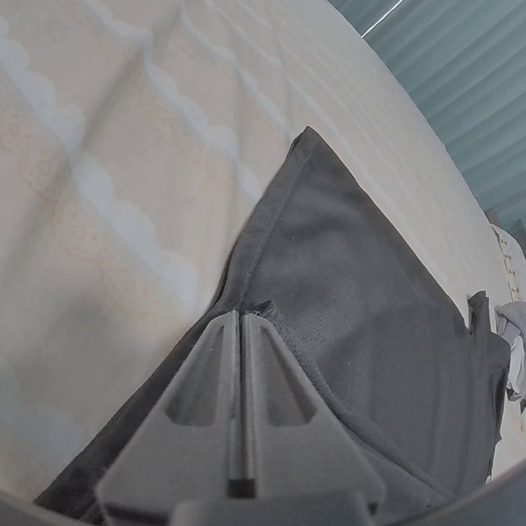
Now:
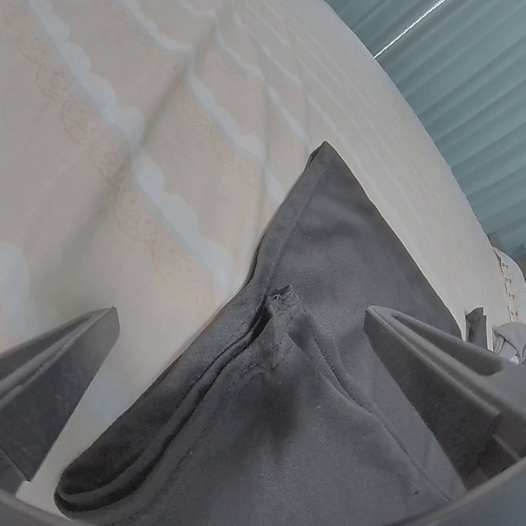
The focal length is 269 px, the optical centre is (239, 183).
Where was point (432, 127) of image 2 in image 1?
[426, 104]
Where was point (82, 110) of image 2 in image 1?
[16, 114]
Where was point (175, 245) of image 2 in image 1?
[128, 263]
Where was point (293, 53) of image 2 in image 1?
[271, 33]
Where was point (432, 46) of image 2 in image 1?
[420, 23]
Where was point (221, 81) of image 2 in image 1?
[186, 66]
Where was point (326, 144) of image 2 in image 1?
[309, 130]
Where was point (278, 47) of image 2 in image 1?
[254, 27]
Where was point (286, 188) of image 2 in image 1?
[264, 183]
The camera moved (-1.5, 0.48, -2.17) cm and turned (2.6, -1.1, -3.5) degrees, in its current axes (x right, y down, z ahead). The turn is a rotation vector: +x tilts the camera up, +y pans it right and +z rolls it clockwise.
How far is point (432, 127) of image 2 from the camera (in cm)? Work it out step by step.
In image 1: (426, 104)
Lens distortion: too large to triangulate
Depth: about 126.8 cm
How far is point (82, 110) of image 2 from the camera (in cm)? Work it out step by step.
In image 1: (16, 114)
Lens distortion: too large to triangulate
Depth: about 11.8 cm
